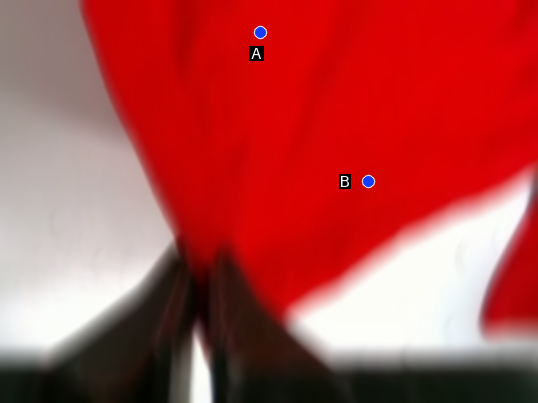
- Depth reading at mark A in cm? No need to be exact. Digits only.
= 23
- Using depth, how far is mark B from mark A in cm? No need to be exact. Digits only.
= 9
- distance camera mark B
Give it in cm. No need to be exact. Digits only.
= 28
